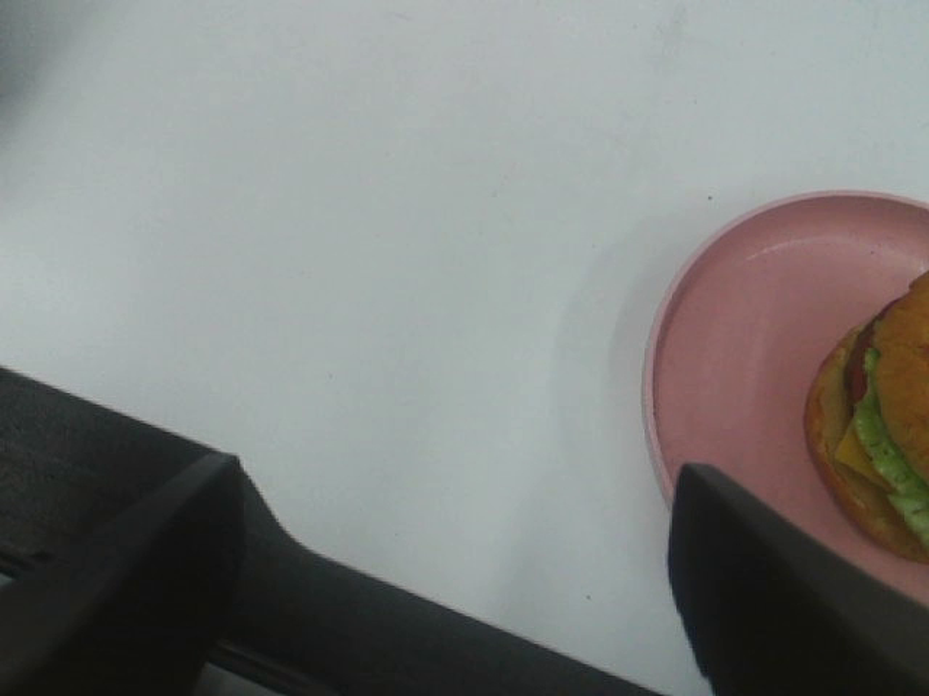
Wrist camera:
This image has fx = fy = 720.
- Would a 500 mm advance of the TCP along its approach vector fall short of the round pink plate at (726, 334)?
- No
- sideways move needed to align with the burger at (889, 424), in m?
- 0.157 m to the right
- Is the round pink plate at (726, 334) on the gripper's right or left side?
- Right
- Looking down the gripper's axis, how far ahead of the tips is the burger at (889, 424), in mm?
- 131 mm
